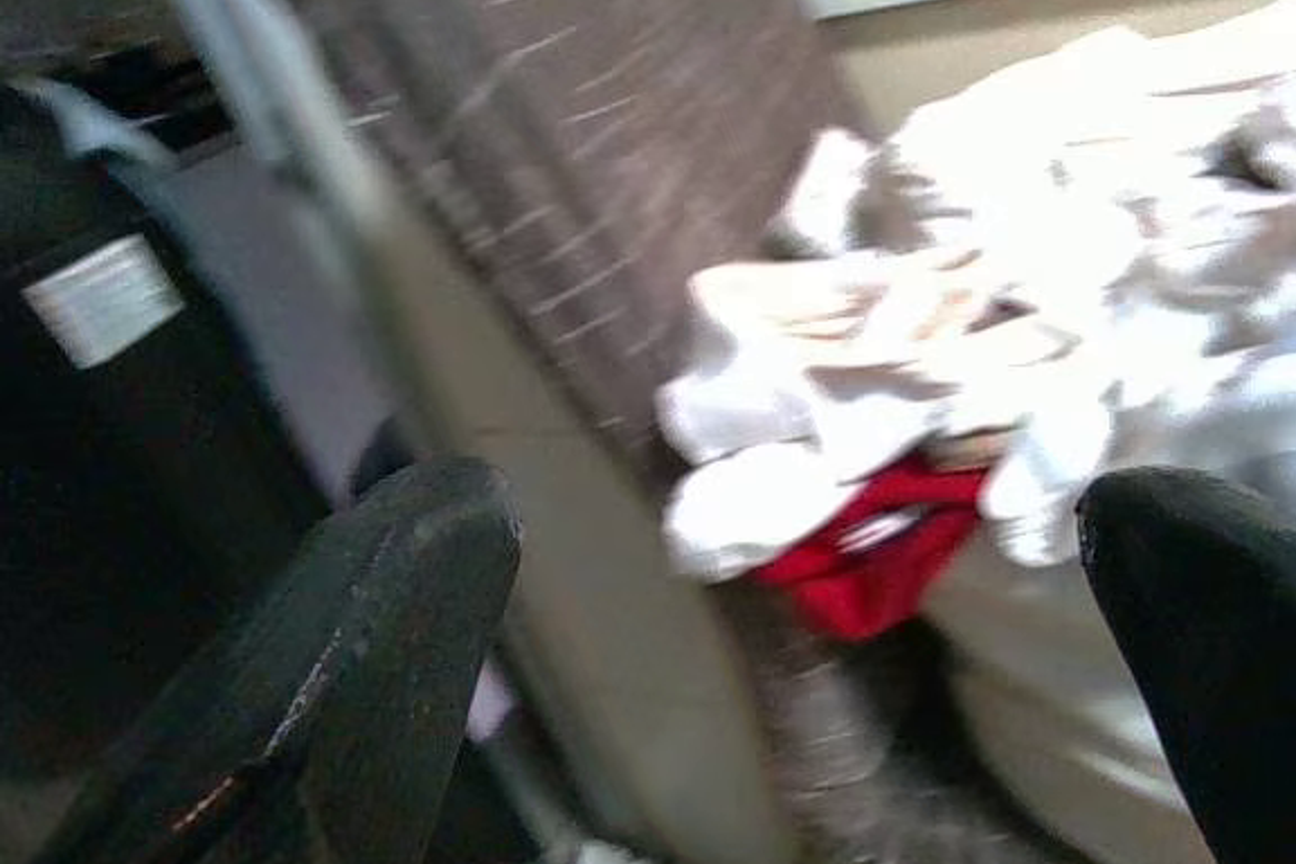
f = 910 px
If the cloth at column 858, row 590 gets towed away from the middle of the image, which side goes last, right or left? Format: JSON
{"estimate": "left"}

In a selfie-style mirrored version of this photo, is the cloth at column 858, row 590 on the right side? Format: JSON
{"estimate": "no"}

